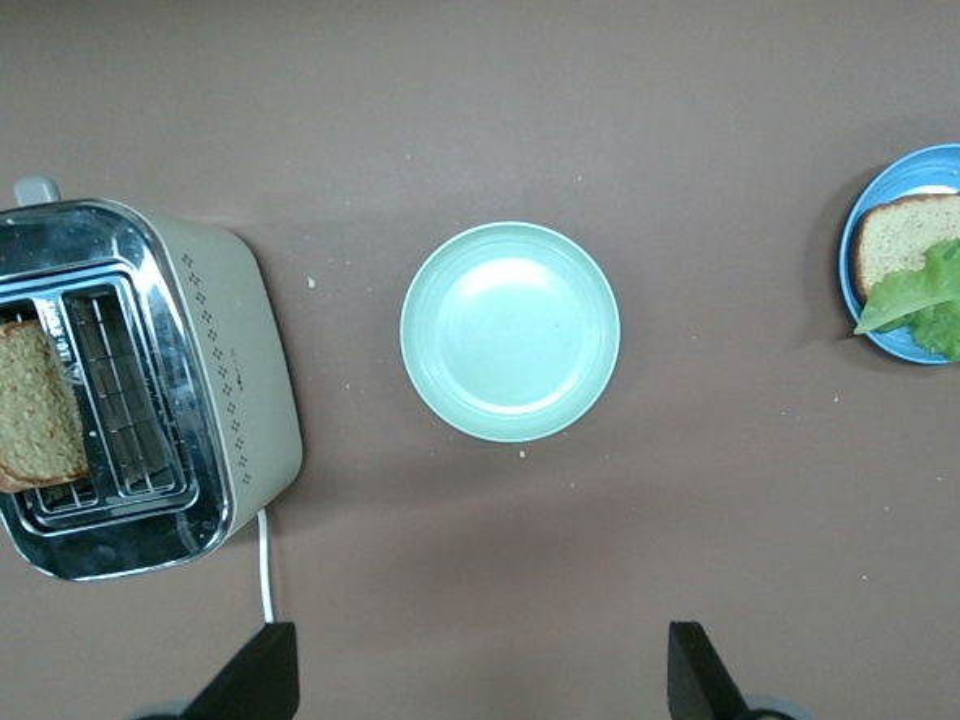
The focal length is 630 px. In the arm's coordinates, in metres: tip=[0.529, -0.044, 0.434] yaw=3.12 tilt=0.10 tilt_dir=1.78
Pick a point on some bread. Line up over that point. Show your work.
Bread: pixel (41, 426)
Going straight down, the gripper lands at: (503, 380)
Offset right in the image ≈ -0.297 m
Offset up in the image ≈ 0.005 m (as if seen from straight overhead; perspective puts the point's pixel below the landing spot)
Image right, in the arm's axes = (cos(yaw), sin(yaw)) = (cos(3.12), sin(3.12)) = (-1.000, 0.022)
Image up, in the arm's axes = (-sin(yaw), cos(yaw)) = (-0.022, -1.000)
Move = offset right * image right + offset up * image up = -0.297 * (-1.000, 0.022) + 0.005 * (-0.022, -1.000) = (0.297, -0.012) m
New position = tip + move = (0.529, -0.044) + (0.297, -0.012) = (0.826, -0.056) m
Distance to move = sqrt(0.297^2 + (-0.012)^2) = 0.297 m
Lined up before moving (within 0.02 m)? 0.297 >= 0.02, so no
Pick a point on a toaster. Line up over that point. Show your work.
Toaster: pixel (150, 301)
Going straight down, the gripper lands at: (503, 380)
Offset right in the image ≈ -0.223 m
Offset up in the image ≈ 0.083 m
Image right, in the arm's axes = (cos(yaw), sin(yaw)) = (cos(3.12), sin(3.12)) = (-1.000, 0.022)
Image up, in the arm's axes = (-sin(yaw), cos(yaw)) = (-0.022, -1.000)
Move = offset right * image right + offset up * image up = -0.223 * (-1.000, 0.022) + 0.083 * (-0.022, -1.000) = (0.221, -0.088) m
New position = tip + move = (0.529, -0.044) + (0.221, -0.088) = (0.750, -0.132) m
Distance to move = sqrt(0.221^2 + (-0.088)^2) = 0.238 m
Lined up before moving (within 0.02 m)? 0.238 >= 0.02, so no
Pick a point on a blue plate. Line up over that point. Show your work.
Blue plate: pixel (510, 324)
Going straight down, the gripper lands at: (503, 380)
Offset right in the image ≈ 0.008 m
Offset up in the image ≈ 0.052 m
Image right, in the arm's axes = (cos(yaw), sin(yaw)) = (cos(3.12), sin(3.12)) = (-1.000, 0.022)
Image up, in the arm's axes = (-sin(yaw), cos(yaw)) = (-0.022, -1.000)
Move = offset right * image right + offset up * image up = 0.008 * (-1.000, 0.022) + 0.052 * (-0.022, -1.000) = (-0.009, -0.052) m
New position = tip + move = (0.529, -0.044) + (-0.009, -0.052) = (0.520, -0.096) m
Distance to move = sqrt((-0.009)^2 + (-0.052)^2) = 0.053 m
Lined up before moving (within 0.02 m)? 0.053 >= 0.02, so no
